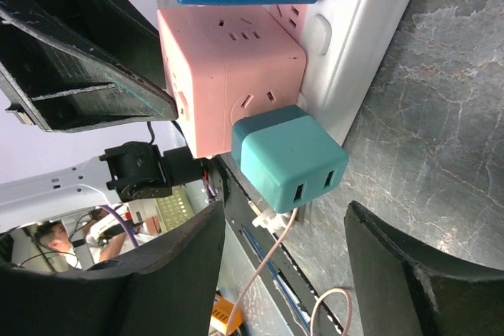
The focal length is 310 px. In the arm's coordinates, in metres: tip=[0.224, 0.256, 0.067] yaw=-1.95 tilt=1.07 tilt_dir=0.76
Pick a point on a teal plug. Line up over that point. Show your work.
Teal plug: pixel (290, 158)
Spot straight below the gripper: (378, 174)
Offset right in the image ≈ 0.001 m
Offset up in the image ≈ 0.026 m
Image right, in the arm's axes = (cos(yaw), sin(yaw)) = (cos(-1.95), sin(-1.95)) = (-0.370, -0.929)
Image up, in the arm's axes = (-sin(yaw), cos(yaw)) = (0.929, -0.370)
Move = offset right × image right + offset up × image up = 0.001 × (-0.370, -0.929) + 0.026 × (0.929, -0.370) = (0.024, -0.011) m
New position = tip + move = (0.224, 0.256) + (0.024, -0.011) = (0.248, 0.245) m
Length of the move = √(0.024² + (-0.011)²) = 0.026 m
Lined up already (within 0.02 m)? 0.026 ≥ 0.02, so no
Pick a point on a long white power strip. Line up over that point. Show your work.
Long white power strip: pixel (341, 28)
Spot straight below the gripper: (378, 174)
Offset right in the image ≈ -0.004 m
Offset up in the image ≈ 0.077 m
Image right, in the arm's axes = (cos(yaw), sin(yaw)) = (cos(-1.95), sin(-1.95)) = (-0.370, -0.929)
Image up, in the arm's axes = (-sin(yaw), cos(yaw)) = (0.929, -0.370)
Move = offset right × image right + offset up × image up = -0.004 × (-0.370, -0.929) + 0.077 × (0.929, -0.370) = (0.073, -0.025) m
New position = tip + move = (0.224, 0.256) + (0.073, -0.025) = (0.297, 0.231) m
Length of the move = √(0.073² + (-0.025)²) = 0.077 m
Lined up already (within 0.02 m)? 0.077 ≥ 0.02, so no
